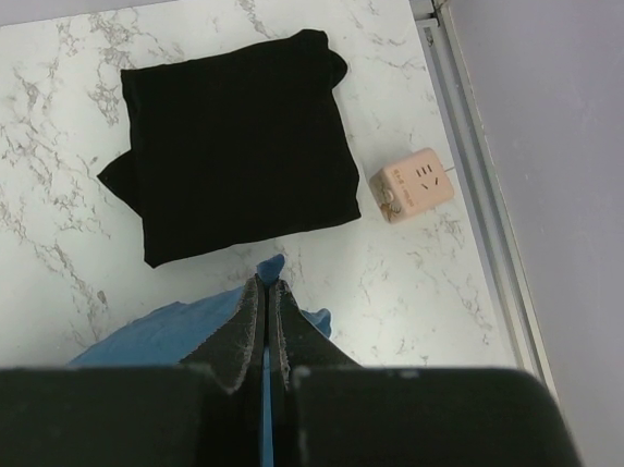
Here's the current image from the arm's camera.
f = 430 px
Q1. Photographed from the same distance, which would take up fewer pixels in the image, the folded black t-shirt at (237, 159) or the peach cube socket? Format: JSON
A1. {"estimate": "the peach cube socket"}

Q2. If the folded black t-shirt at (237, 159) and the peach cube socket were moved into a crowded drawer, which would need the smaller clear patch, the peach cube socket or the folded black t-shirt at (237, 159)? Format: JSON
A2. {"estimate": "the peach cube socket"}

Q3. Is a leftward sweep from the image centre the one that risks meeting the peach cube socket? Format: JSON
A3. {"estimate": "no"}

Q4. To fix the centring error on the peach cube socket, should the camera be rotated right or left? Format: JSON
A4. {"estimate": "right"}

